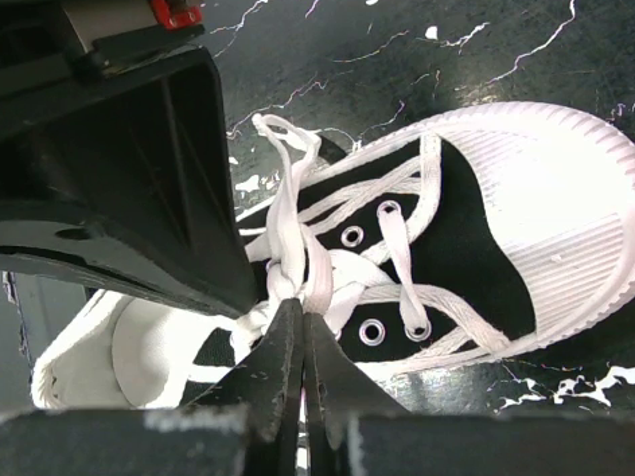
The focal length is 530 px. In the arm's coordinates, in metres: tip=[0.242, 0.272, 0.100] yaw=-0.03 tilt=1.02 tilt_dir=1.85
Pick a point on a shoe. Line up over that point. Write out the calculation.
Shoe: pixel (482, 234)
Going straight down, the gripper lands at: (305, 322)
Gap right in the picture ≈ 0.042 m
Gap up in the picture ≈ 0.026 m
Picture right, in the arm's axes = (cos(yaw), sin(yaw)) = (cos(-0.03), sin(-0.03)) = (1.000, -0.030)
Picture up, in the arm's axes = (-sin(yaw), cos(yaw)) = (0.030, 1.000)
Move = gap right · picture right + gap up · picture up = 0.042 · (1.000, -0.030) + 0.026 · (0.030, 1.000) = (0.043, 0.025) m
Target = tip + move = (0.242, 0.272) + (0.043, 0.025) = (0.285, 0.297) m
Length of the move = √(0.043² + 0.025²) = 0.050 m
Lined up to begin with (within 0.02 m)? 0.050 ≥ 0.02, so no
